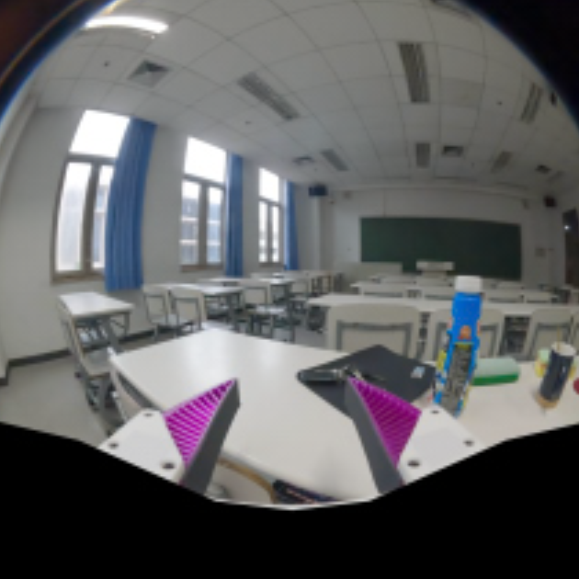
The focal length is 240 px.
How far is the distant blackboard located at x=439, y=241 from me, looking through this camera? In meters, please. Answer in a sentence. In camera coordinates, the distant blackboard located at x=439, y=241 has a depth of 5.584 meters.
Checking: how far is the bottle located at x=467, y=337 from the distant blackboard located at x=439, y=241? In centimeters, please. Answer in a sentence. The Euclidean distance from the bottle located at x=467, y=337 to the distant blackboard located at x=439, y=241 measures 671.9 centimeters.
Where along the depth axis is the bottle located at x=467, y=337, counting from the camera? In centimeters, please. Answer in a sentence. The bottle located at x=467, y=337 is at a depth of 25.9 centimeters.
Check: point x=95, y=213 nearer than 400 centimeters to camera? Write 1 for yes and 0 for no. 1
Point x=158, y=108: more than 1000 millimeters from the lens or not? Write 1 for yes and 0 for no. 1
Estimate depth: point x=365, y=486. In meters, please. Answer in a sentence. In this image, the depth of point x=365, y=486 is roughly 0.182 meters.
